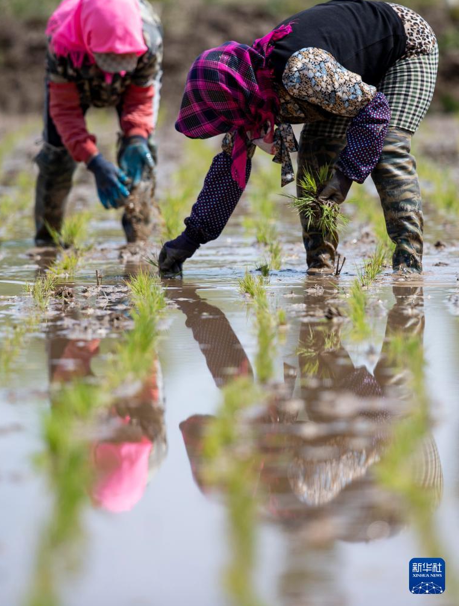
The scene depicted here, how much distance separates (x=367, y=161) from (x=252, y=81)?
1.97 ft

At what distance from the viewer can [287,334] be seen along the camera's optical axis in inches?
237

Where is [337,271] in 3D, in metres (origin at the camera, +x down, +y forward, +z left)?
(-0.13, 7.88, -0.45)

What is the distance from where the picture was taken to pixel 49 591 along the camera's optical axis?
9.45ft

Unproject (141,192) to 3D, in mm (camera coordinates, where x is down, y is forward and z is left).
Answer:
(-565, 9680, 448)

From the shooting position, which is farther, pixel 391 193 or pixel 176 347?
pixel 391 193

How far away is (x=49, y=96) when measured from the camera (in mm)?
9274

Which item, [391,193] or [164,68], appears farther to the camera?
[164,68]

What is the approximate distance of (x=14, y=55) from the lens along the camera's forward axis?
114 feet

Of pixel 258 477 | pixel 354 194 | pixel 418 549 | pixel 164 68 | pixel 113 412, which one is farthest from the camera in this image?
pixel 164 68

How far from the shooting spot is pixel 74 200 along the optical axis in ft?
47.0

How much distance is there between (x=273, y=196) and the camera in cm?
1442

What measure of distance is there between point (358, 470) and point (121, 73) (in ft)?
17.3

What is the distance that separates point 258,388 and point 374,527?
1522mm

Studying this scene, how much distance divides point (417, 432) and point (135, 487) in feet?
1.89

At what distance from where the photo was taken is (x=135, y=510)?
3.57 meters

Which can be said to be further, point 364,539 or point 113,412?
point 113,412

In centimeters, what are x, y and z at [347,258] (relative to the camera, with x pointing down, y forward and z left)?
(-21, 884, -55)

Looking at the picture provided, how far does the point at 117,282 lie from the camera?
26.2 feet

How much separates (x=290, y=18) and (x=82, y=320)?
1.56 meters

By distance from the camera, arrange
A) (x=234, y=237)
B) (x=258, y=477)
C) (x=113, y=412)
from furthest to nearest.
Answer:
(x=234, y=237)
(x=113, y=412)
(x=258, y=477)

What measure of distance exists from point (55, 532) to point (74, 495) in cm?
8

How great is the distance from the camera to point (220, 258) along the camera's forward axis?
927 centimetres
